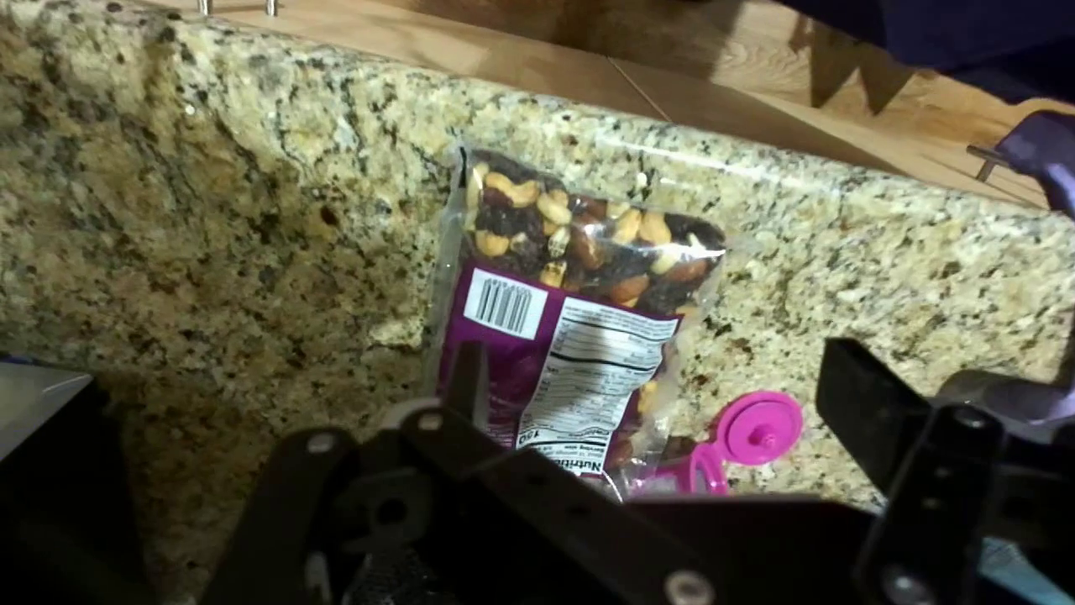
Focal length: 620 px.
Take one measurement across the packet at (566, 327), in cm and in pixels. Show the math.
Real size ≈ 13.1 cm
Opposite edges: (435, 285), (676, 363)
Apparent size = √((676 − 435)² + (363 − 285)²) = 253 px
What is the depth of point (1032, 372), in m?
0.333
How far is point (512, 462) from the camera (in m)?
0.097
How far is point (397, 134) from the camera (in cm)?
29.3
